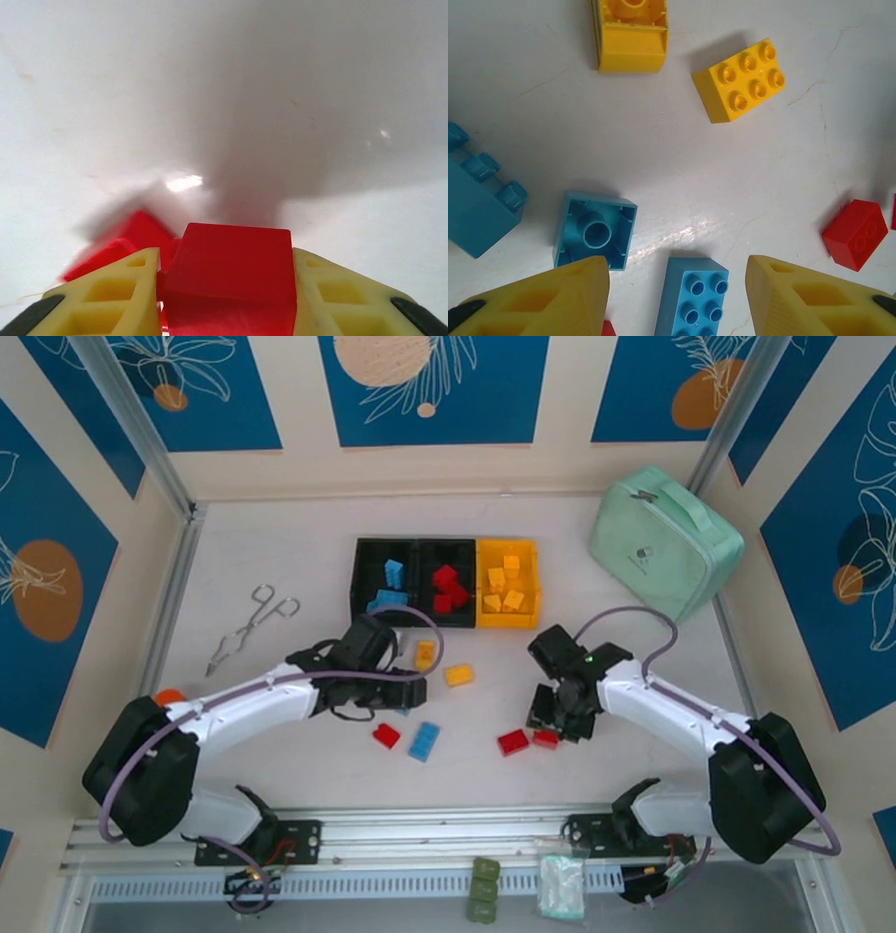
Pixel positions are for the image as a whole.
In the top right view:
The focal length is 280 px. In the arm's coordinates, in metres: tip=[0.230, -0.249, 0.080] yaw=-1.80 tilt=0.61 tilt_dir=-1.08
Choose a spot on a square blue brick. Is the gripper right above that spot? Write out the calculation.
Square blue brick: at (596, 232)
Spot straight below the gripper: (636, 237)
Offset right in the image ≈ -0.017 m
Offset up in the image ≈ 0.003 m
Image right, in the arm's axes = (cos(yaw), sin(yaw)) = (cos(-1.80), sin(-1.80)) = (-0.227, -0.974)
Image up, in the arm's axes = (-sin(yaw), cos(yaw)) = (0.974, -0.227)
Move = offset right × image right + offset up × image up = -0.017 × (-0.227, -0.974) + 0.003 × (0.974, -0.227) = (0.007, 0.016) m
New position = tip + move = (0.230, -0.249) + (0.007, 0.016) = (0.237, -0.233) m
Length of the move = √(0.007² + 0.016²) = 0.017 m
Lined up (within 0.02 m)? 0.017 < 0.02, so yes
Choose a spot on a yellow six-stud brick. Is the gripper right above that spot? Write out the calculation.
Yellow six-stud brick: at (745, 78)
Spot straight below the gripper: (636, 237)
Offset right in the image ≈ 0.066 m
Offset up in the image ≈ 0.081 m
Image right, in the arm's axes = (cos(yaw), sin(yaw)) = (cos(-1.80), sin(-1.80)) = (-0.227, -0.974)
Image up, in the arm's axes = (-sin(yaw), cos(yaw)) = (0.974, -0.227)
Move = offset right × image right + offset up × image up = 0.066 × (-0.227, -0.974) + 0.081 × (0.974, -0.227) = (0.064, -0.083) m
New position = tip + move = (0.230, -0.249) + (0.064, -0.083) = (0.294, -0.332) m
Length of the move = √(0.064² + (-0.083)²) = 0.105 m
Lined up (within 0.02 m)? 0.105 ≥ 0.02, so no
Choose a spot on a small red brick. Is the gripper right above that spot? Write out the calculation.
Small red brick: at (855, 234)
Spot straight below the gripper: (636, 237)
Offset right in the image ≈ 0.175 m
Offset up in the image ≈ -0.025 m
Image right, in the arm's axes = (cos(yaw), sin(yaw)) = (cos(-1.80), sin(-1.80)) = (-0.227, -0.974)
Image up, in the arm's axes = (-sin(yaw), cos(yaw)) = (0.974, -0.227)
Move = offset right × image right + offset up × image up = 0.175 × (-0.227, -0.974) + (-0.025) × (0.974, -0.227) = (-0.064, -0.165) m
New position = tip + move = (0.230, -0.249) + (-0.064, -0.165) = (0.166, -0.414) m
Length of the move = √((-0.064)² + (-0.165)²) = 0.177 m
Lined up (within 0.02 m)? 0.177 ≥ 0.02, so no
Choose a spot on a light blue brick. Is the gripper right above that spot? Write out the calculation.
Light blue brick: at (692, 297)
Spot straight below the gripper: (636, 237)
Offset right in the image ≈ 0.034 m
Offset up in the image ≈ -0.040 m
Image right, in the arm's axes = (cos(yaw), sin(yaw)) = (cos(-1.80), sin(-1.80)) = (-0.227, -0.974)
Image up, in the arm's axes = (-sin(yaw), cos(yaw)) = (0.974, -0.227)
Move = offset right × image right + offset up × image up = 0.034 × (-0.227, -0.974) + (-0.040) × (0.974, -0.227) = (-0.047, -0.024) m
New position = tip + move = (0.230, -0.249) + (-0.047, -0.024) = (0.183, -0.273) m
Length of the move = √((-0.047)² + (-0.024)²) = 0.053 m
Lined up (within 0.02 m)? 0.053 ≥ 0.02, so no
